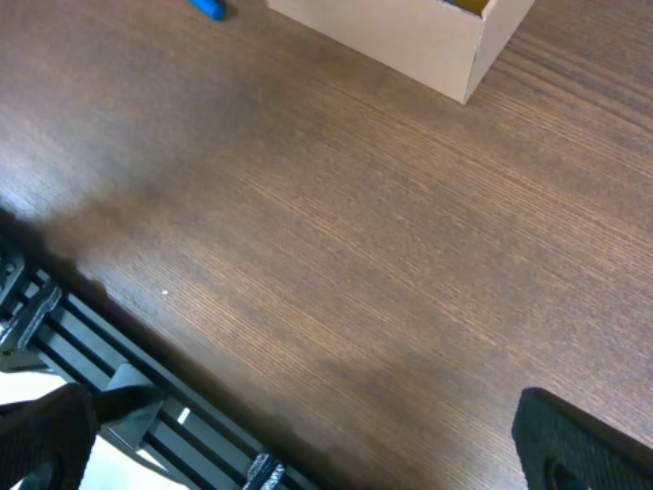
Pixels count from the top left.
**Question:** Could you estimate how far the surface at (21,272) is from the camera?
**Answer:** Approx. 36.1 cm

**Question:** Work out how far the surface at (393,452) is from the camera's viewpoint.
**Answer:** Approx. 30.7 cm

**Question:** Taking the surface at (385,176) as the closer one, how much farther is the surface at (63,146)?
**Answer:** Approx. 6.3 cm

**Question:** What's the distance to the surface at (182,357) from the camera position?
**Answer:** Approx. 34.7 cm

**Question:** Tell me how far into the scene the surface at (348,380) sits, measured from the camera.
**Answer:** Approx. 32.0 cm

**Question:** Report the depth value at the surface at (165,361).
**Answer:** Approx. 35.0 cm

